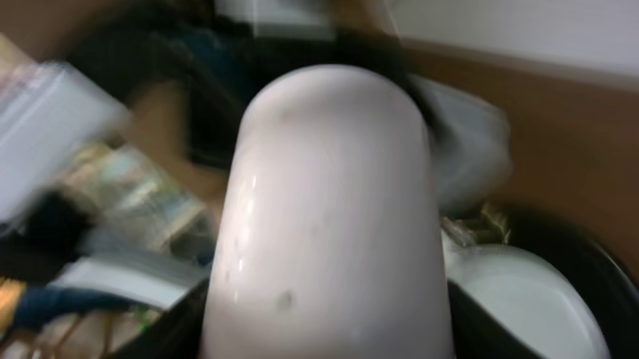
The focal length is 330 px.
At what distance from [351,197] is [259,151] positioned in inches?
1.09

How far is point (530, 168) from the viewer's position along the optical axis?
54.2 centimetres

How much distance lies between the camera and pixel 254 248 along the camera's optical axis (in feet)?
0.224

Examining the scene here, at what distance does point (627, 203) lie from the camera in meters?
0.441

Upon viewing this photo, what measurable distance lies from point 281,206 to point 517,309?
47.5 cm

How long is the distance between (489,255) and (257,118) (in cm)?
49.5

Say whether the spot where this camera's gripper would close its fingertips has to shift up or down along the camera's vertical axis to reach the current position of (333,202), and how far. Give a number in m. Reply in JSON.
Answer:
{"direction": "up", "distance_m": 0.030}

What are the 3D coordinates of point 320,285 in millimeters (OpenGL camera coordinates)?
(1, -21, -62)

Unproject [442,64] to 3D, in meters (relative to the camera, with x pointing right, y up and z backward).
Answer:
(0.326, 0.295, -0.833)

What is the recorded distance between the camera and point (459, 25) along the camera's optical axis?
2.590 ft

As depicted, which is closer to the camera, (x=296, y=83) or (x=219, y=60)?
(x=296, y=83)

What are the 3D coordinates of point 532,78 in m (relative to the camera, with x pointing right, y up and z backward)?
(0.442, 0.205, -0.657)

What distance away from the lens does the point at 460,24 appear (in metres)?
0.784

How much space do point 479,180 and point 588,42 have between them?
318mm

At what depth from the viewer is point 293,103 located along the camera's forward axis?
0.084m

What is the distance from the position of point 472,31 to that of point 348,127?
2.797ft

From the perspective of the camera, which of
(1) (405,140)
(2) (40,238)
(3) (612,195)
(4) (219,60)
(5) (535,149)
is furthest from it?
(5) (535,149)

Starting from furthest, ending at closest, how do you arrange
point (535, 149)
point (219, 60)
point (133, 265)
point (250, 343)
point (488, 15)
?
1. point (488, 15)
2. point (535, 149)
3. point (133, 265)
4. point (219, 60)
5. point (250, 343)

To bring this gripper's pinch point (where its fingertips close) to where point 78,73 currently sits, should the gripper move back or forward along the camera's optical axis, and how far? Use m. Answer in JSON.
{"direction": "forward", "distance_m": 0.124}

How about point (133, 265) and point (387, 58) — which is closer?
point (387, 58)

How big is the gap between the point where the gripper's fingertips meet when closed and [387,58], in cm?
14.9

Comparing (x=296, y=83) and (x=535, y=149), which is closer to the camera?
(x=296, y=83)

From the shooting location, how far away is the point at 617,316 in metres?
0.371

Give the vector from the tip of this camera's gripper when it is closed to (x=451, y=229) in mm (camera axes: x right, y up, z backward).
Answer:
(214, -46, -415)

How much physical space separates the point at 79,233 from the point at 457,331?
0.416 meters

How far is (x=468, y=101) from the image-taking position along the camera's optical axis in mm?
571

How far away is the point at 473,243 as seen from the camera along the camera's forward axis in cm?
50.3
